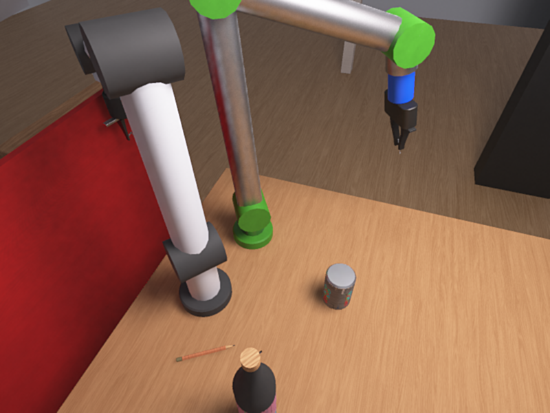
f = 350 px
> What's the depth of the can at (x=338, y=286) in this frame? [inches]
32.8
> i need the depth for the bottle at (x=254, y=385)
[inches]
22.3
> Which is the more faraway one, point (x=148, y=37) or point (x=276, y=4)?
point (x=276, y=4)
> At what distance from the camera does point (x=502, y=398) appear? [inches]
29.9
> I need to know which of point (x=243, y=219) and the pencil at (x=203, y=353) is farther from the camera.
point (x=243, y=219)
> I'm trying to tell which is farther from the camera, point (x=220, y=81) or point (x=43, y=261).
point (x=43, y=261)
